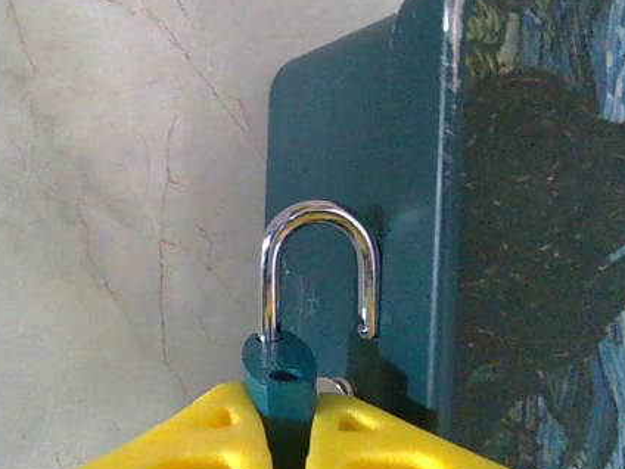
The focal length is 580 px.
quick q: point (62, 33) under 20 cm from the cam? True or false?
true
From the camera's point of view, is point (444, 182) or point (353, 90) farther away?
point (353, 90)
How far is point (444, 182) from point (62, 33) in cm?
9.4 cm
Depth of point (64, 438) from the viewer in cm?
13.4 cm
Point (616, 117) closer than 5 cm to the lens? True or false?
false
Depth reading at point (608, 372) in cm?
10.2 cm
